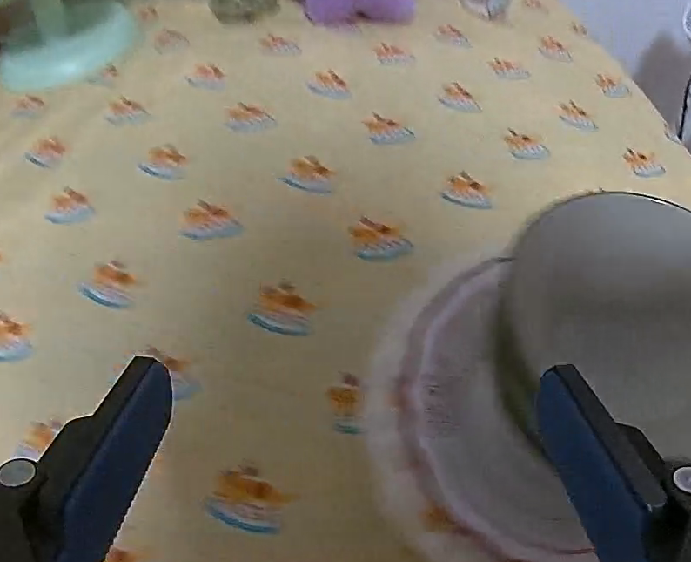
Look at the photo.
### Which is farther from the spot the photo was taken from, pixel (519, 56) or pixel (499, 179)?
pixel (519, 56)

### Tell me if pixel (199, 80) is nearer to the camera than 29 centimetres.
No.

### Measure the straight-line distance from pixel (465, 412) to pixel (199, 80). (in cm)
37.7

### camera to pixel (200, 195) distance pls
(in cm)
37.2

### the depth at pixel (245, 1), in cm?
50.6

